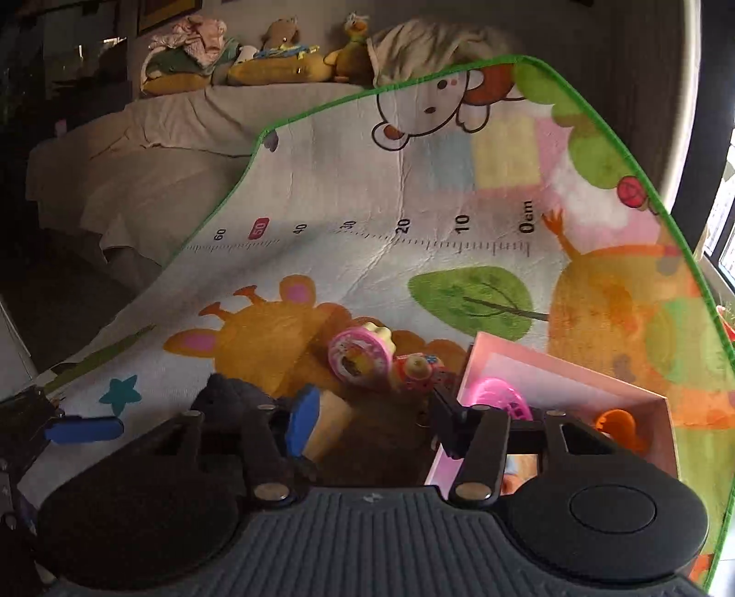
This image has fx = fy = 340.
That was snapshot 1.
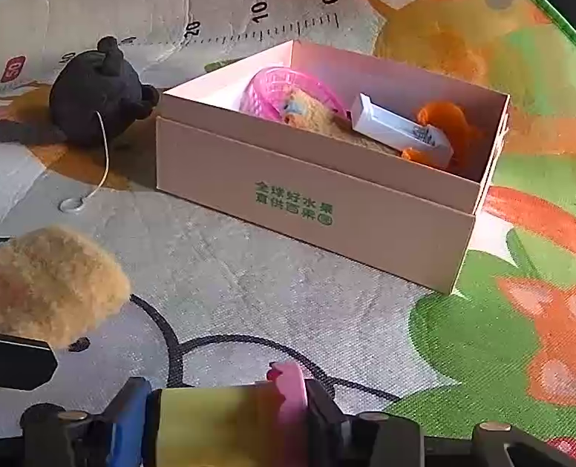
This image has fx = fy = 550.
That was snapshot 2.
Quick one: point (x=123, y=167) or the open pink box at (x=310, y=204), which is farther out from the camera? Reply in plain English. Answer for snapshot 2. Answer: point (x=123, y=167)
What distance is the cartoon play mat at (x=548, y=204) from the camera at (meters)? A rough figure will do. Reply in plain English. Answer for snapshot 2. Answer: About 0.41 m.
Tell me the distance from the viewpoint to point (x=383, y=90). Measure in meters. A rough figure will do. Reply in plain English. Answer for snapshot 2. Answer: 0.45 m, roughly.
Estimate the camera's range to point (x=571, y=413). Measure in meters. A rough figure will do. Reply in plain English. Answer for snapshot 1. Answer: Estimated at 0.26 m.
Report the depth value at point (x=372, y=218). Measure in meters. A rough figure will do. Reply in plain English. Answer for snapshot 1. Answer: The camera is 0.57 m from point (x=372, y=218).
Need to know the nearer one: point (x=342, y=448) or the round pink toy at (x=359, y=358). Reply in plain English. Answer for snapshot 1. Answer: Point (x=342, y=448), I think.
